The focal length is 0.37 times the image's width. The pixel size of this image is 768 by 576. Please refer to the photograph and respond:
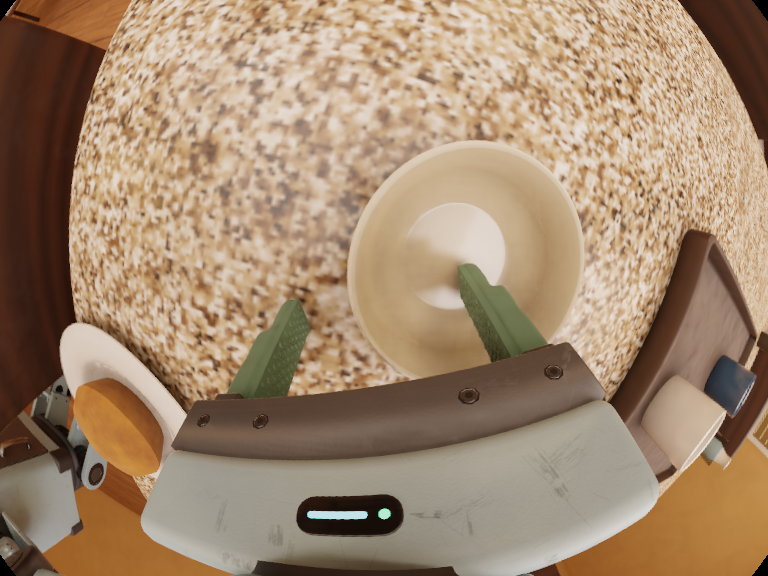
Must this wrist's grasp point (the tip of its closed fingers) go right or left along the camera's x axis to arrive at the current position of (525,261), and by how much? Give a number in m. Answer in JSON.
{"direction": "right", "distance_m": 0.081}

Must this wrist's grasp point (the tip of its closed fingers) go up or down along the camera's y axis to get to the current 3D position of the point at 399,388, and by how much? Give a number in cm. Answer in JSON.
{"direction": "down", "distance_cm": 1.8}

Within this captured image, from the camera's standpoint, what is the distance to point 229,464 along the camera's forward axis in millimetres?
48

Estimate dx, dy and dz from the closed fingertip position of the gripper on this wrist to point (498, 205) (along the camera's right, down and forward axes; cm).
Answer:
(6.2, -4.8, -1.9)

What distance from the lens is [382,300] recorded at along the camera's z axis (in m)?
0.138

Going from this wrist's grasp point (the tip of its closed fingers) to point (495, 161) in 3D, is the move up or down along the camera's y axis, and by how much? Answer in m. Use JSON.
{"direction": "up", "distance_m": 0.059}

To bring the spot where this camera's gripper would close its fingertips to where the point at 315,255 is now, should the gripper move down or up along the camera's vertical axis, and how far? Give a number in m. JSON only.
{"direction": "up", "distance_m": 0.023}

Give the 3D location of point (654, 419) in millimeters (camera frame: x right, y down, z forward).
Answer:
(322, 156, 197)

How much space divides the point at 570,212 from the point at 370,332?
0.103 m

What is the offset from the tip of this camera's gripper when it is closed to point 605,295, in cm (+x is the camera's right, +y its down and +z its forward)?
(17.1, 0.0, 1.5)

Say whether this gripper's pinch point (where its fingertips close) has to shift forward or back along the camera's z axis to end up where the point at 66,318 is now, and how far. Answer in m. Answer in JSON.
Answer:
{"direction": "forward", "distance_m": 0.051}

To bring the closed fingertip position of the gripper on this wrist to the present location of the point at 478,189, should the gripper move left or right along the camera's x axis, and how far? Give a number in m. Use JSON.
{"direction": "right", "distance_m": 0.050}

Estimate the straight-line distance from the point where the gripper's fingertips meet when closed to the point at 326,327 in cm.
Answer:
3.7

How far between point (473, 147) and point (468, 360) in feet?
0.332

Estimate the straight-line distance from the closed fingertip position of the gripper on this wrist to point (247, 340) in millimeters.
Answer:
89

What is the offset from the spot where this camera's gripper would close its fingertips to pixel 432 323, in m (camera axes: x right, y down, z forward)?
(0.029, 0.014, -0.001)

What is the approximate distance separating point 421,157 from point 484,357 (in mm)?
102

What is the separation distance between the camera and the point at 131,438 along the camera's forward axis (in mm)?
139

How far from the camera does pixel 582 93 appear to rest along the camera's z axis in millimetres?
121

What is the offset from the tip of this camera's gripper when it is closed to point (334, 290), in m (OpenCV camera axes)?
(-0.025, -0.004, 0.002)
